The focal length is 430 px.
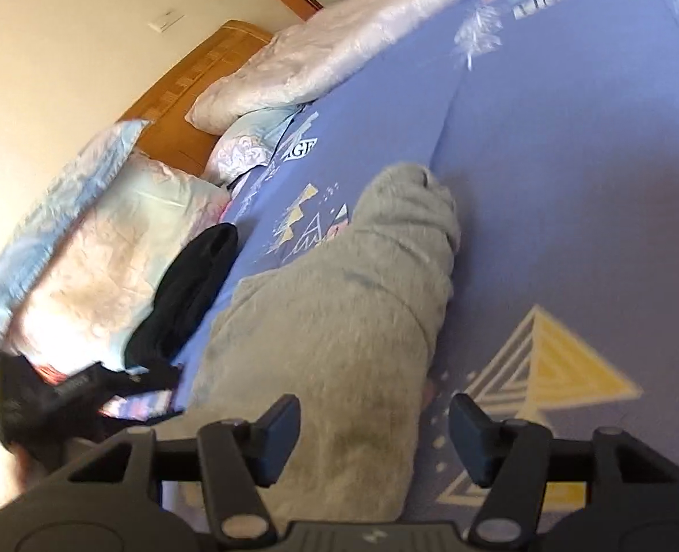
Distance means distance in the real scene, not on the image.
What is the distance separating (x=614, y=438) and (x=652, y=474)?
0.046ft

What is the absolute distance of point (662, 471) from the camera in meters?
0.060

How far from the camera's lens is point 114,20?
1384 mm

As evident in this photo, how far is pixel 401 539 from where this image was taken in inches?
2.05

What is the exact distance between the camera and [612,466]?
6.5 cm

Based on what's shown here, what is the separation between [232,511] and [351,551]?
21 millimetres

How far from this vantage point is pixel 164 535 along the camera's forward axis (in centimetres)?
5.1

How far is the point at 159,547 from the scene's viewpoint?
0.049 m

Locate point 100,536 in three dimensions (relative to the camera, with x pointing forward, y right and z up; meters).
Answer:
(0.049, -0.037, -0.037)

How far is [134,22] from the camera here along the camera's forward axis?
56.64 inches

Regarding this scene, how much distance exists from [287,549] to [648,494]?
59mm

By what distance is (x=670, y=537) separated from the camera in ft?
0.133

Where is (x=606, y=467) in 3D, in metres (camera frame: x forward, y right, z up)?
(0.065, 0.051, -0.036)

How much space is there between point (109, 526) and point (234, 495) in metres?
0.022
